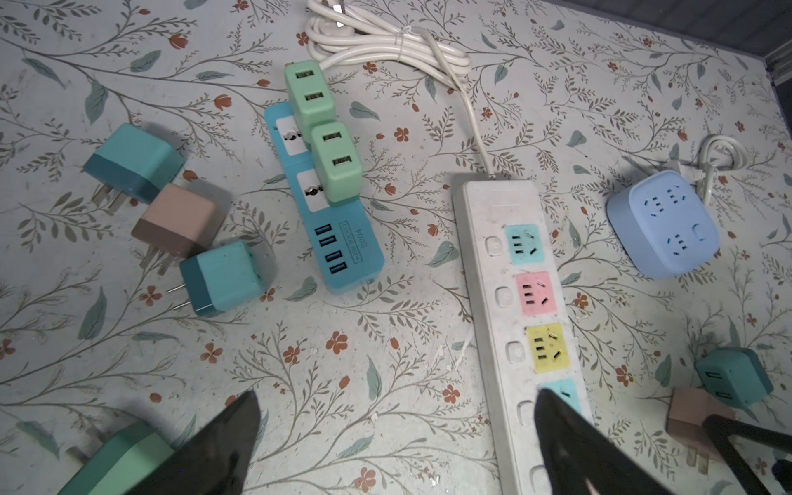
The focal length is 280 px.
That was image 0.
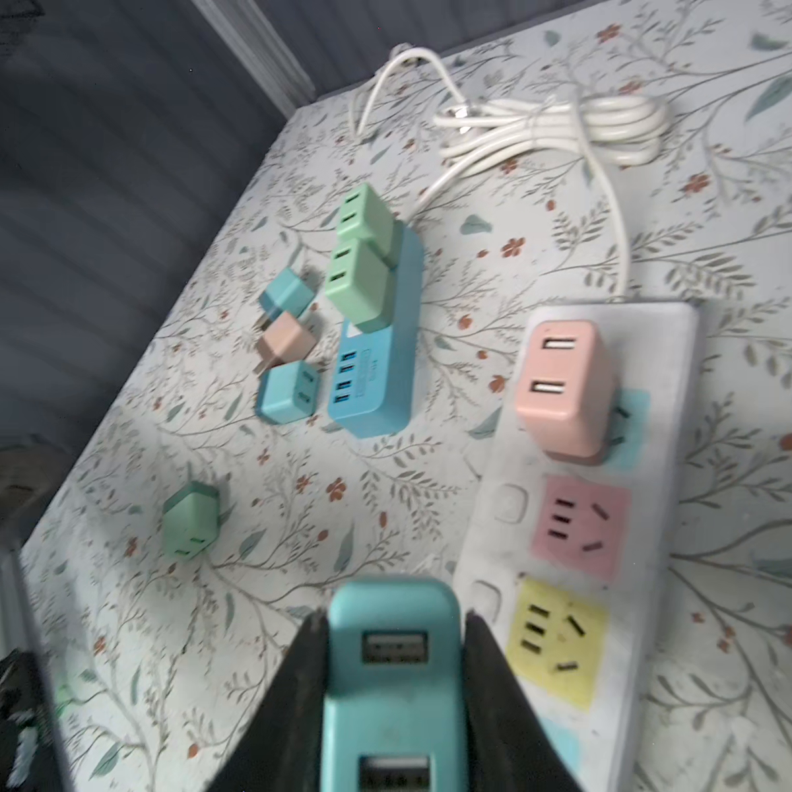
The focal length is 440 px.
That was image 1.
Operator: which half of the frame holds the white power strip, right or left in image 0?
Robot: Right
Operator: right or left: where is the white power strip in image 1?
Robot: Right
